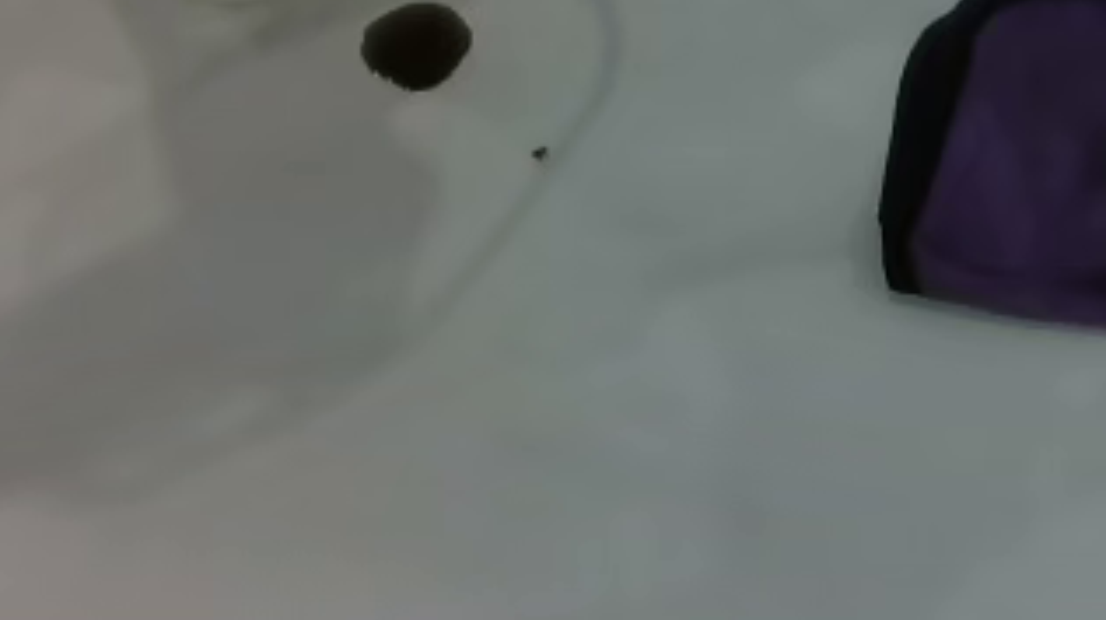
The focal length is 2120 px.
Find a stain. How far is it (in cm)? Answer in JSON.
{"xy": [414, 47], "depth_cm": 61.3}
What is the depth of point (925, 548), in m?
0.52
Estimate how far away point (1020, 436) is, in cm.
53.3
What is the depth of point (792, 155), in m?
0.58
